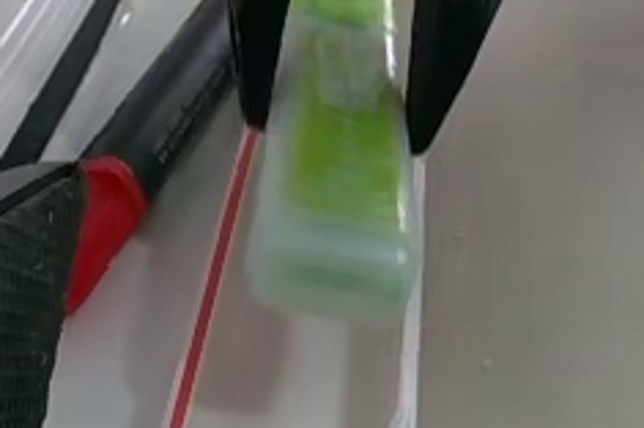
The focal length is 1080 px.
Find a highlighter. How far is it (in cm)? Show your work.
Pixel: (335, 152)
Opposite edges: (269, 123), (405, 140)
Apparent size = √((405 - 269)² + (140 - 123)²) = 137 px
True size ≈ 2.6 cm
Distance from the camera = focal length × true size / apparent size = 1080 × 2.6 / 137 = 20.5 cm
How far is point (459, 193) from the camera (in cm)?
24.2
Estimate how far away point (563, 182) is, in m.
0.252
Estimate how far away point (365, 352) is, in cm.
19.7
